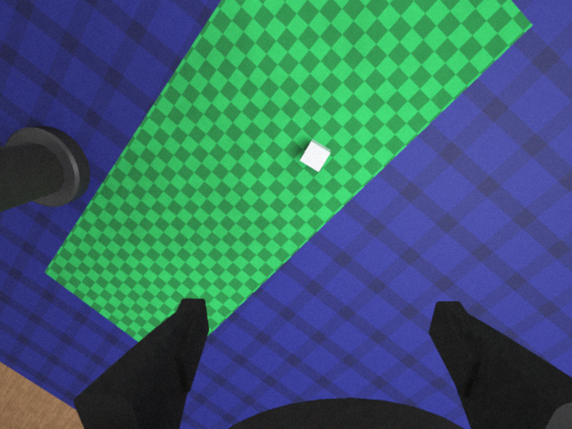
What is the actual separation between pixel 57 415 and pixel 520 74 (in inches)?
103.50

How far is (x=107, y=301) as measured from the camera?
431 millimetres

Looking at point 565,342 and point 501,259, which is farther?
point 565,342

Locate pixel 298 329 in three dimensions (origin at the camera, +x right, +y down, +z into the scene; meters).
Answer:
(0.015, 0.146, 0.407)

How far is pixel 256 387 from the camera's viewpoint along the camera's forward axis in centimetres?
45.0

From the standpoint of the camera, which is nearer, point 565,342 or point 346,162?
point 346,162

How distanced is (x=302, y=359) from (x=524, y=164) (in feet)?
1.109

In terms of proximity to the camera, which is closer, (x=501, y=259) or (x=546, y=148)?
(x=546, y=148)

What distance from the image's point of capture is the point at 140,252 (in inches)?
15.64

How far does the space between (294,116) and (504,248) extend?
0.260 meters

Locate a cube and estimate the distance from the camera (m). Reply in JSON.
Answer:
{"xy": [315, 155], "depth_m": 0.308}

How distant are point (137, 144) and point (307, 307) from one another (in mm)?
272

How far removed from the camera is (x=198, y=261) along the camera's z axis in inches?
15.39

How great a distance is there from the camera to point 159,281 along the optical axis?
409mm

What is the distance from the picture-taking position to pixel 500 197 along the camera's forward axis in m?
0.320

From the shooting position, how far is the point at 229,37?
30.2 centimetres

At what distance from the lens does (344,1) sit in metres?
0.280

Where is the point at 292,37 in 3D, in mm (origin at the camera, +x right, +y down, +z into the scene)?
(6, -163, 295)
